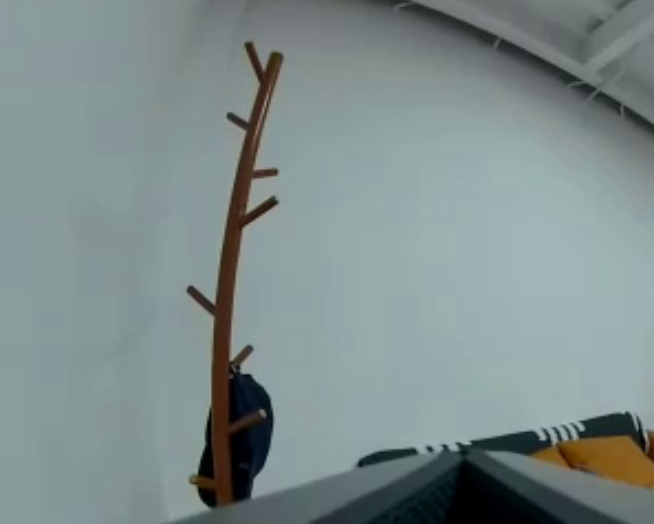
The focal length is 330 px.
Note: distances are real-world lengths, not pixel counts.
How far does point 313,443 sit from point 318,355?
30.9 cm

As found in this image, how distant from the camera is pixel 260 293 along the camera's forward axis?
1.18 meters

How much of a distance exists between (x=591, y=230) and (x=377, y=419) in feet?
4.86

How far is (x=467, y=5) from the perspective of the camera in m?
1.39

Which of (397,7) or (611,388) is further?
(397,7)

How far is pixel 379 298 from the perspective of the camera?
1.22 m

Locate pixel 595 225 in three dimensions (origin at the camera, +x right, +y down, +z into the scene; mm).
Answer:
(1430, -242, 1410)

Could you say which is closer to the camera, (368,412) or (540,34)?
(368,412)

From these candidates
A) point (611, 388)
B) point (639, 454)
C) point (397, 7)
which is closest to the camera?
point (639, 454)

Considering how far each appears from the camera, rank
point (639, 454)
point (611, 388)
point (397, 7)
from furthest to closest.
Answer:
point (397, 7), point (611, 388), point (639, 454)

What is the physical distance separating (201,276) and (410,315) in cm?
74.6

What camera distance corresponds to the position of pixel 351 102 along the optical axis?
1.37 metres

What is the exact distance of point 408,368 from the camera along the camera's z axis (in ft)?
3.87

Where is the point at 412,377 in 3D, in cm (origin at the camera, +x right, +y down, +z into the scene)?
(30.2, 43.5, 117.2)

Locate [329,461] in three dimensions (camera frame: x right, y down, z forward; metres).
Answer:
(-0.031, 0.691, 1.083)

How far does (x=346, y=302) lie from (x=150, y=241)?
0.69m

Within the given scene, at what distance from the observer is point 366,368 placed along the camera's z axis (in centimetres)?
116.5

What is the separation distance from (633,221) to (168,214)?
2.39 meters

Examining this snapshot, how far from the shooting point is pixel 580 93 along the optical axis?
1.61m

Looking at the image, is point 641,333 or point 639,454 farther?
point 641,333

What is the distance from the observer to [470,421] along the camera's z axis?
1148 mm

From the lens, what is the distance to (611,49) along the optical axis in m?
1.27

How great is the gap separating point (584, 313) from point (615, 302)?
281mm
